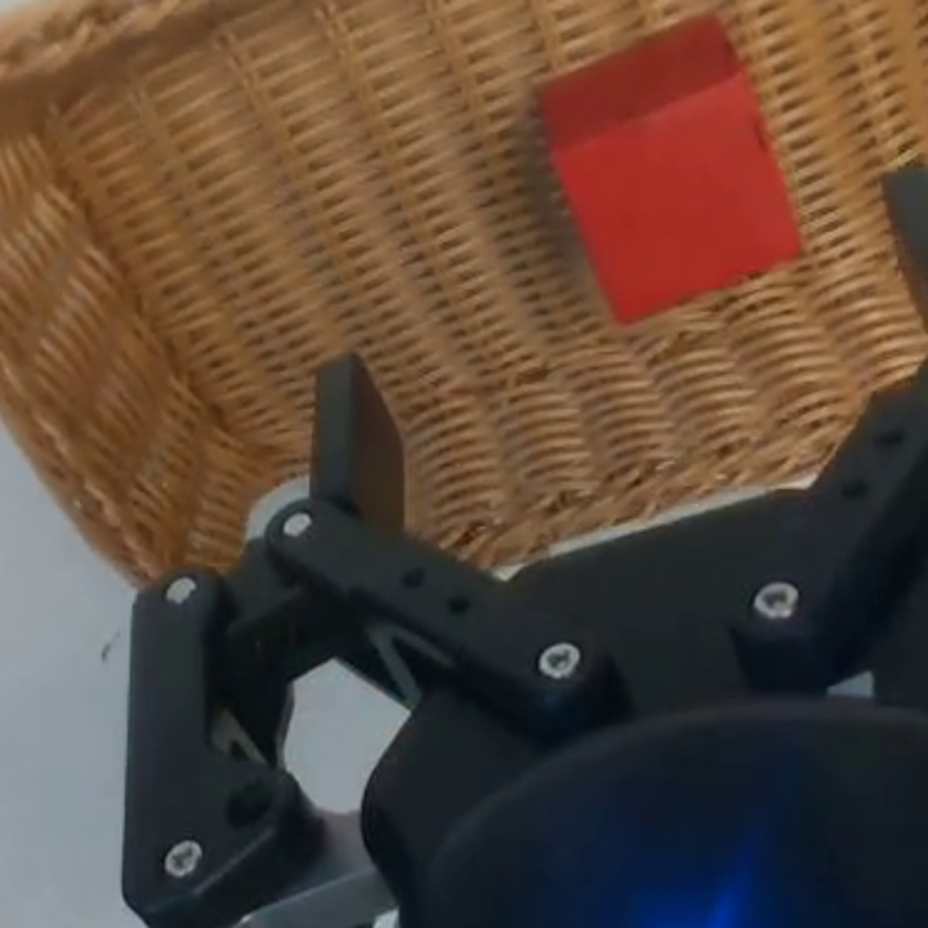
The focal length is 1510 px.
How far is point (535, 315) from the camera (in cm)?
44.2
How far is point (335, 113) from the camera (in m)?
0.408
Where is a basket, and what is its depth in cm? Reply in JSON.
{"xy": [18, 215], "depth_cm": 40.5}
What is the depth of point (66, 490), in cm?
41.7
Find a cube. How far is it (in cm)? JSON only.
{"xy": [669, 168], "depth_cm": 35.7}
